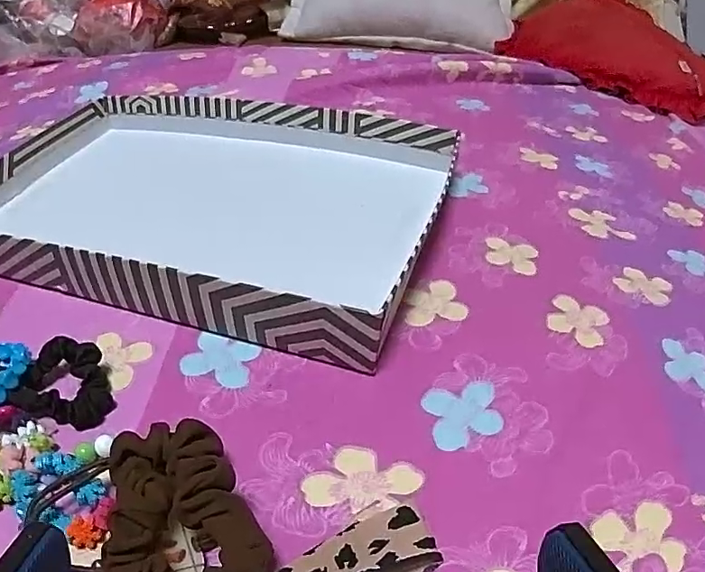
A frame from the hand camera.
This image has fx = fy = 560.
| the black scrunchie at x=73, y=384 observed depth | 24.0 cm |
| dist the red cushion at x=625, y=59 to the surface at x=291, y=161 | 58.1 cm |
| farther from lens, the surface at x=364, y=382 or the red cushion at x=625, y=59 | the red cushion at x=625, y=59 |
| more remote of the brown scrunchie at x=172, y=497 and the striped shallow box at x=145, y=291 | the striped shallow box |
| real distance the brown scrunchie at x=172, y=497 to the black scrunchie at x=73, y=384 | 10.4 cm |
| 3D dist the striped shallow box at x=145, y=291 to the surface at x=241, y=133 | 22.8 cm |
| camera range to the surface at x=291, y=161 | 42.4 cm |
